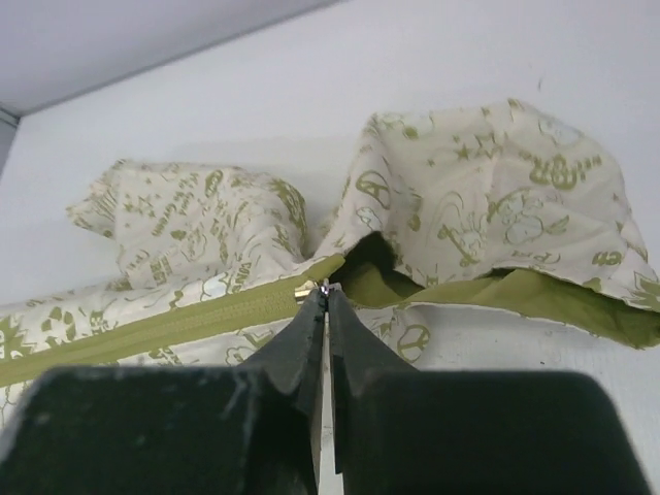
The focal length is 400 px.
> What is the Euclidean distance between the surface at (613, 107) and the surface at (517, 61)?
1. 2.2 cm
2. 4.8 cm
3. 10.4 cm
3. 10.4 cm
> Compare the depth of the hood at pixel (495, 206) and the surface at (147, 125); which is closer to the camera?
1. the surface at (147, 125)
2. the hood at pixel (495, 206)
2. the hood at pixel (495, 206)
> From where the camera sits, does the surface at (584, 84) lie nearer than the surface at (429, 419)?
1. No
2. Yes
1. No
